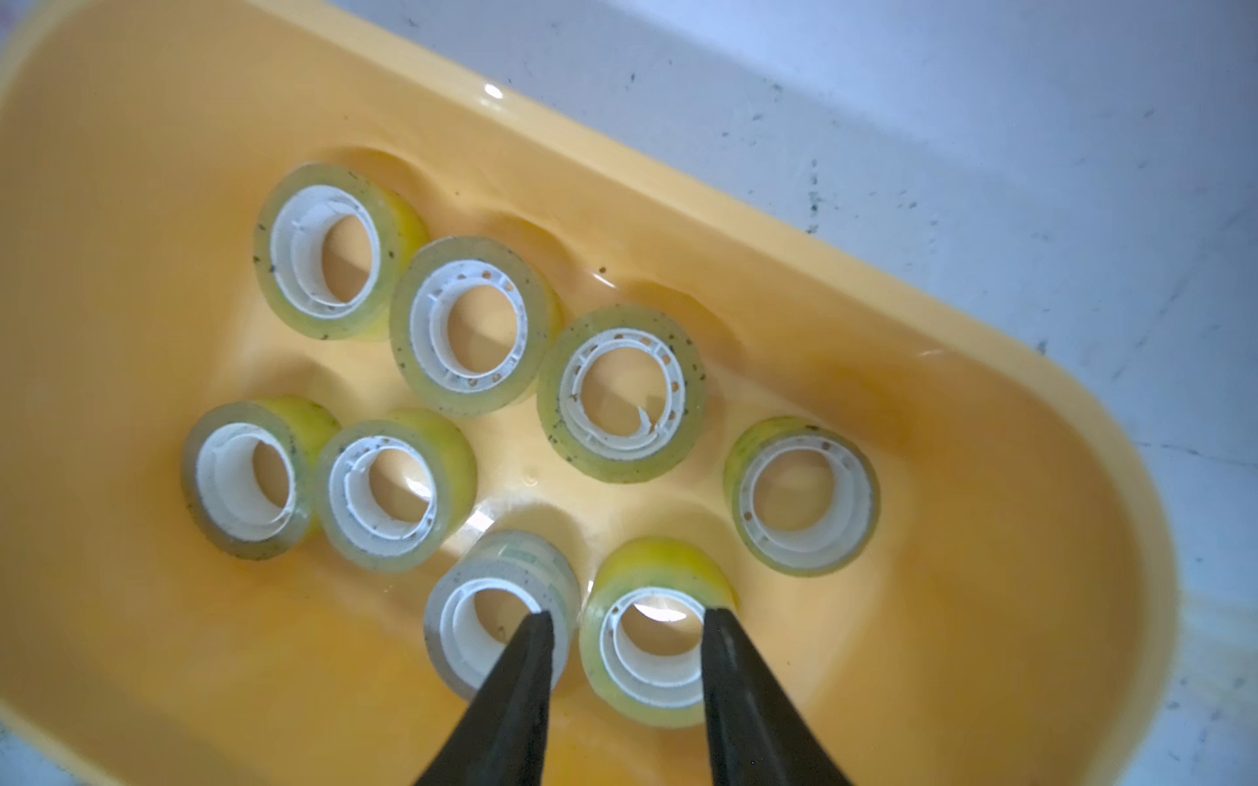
grip width for the tape roll seen at (246,525): 1.8 inches.
